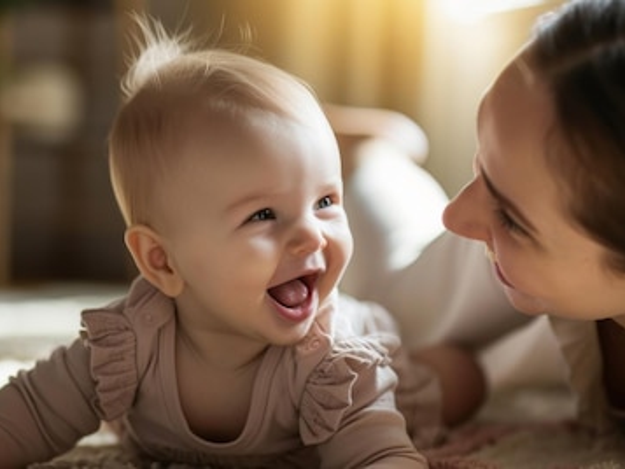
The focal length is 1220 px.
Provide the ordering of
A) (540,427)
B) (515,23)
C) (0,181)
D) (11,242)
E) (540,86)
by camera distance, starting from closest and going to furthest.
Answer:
(540,86) → (540,427) → (515,23) → (0,181) → (11,242)

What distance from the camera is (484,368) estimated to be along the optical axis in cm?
141

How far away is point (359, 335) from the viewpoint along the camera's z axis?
1080mm

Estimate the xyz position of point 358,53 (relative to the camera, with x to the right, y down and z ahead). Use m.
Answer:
(0.10, -0.40, 2.72)

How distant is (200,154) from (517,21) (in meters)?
1.47

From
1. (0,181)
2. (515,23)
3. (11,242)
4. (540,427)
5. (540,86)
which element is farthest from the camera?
(11,242)

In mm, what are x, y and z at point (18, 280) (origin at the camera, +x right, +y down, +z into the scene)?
(-856, 135, 3495)

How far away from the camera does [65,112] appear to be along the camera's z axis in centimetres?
335

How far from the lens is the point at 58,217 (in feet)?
12.5

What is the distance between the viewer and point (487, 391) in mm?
1338

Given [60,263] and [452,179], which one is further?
[60,263]

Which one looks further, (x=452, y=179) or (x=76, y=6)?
(x=76, y=6)

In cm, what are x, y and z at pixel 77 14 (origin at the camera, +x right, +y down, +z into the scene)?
(-70, -66, 360)

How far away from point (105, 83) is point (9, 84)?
0.52 m

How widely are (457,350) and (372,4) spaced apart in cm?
149

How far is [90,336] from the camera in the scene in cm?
98

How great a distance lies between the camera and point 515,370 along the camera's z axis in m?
1.42

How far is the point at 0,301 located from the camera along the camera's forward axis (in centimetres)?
260

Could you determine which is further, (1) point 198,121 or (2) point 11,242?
(2) point 11,242

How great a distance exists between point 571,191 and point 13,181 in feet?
10.3

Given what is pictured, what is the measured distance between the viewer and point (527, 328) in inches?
54.4

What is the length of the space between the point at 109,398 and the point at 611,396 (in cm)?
48

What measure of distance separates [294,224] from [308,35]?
1953mm
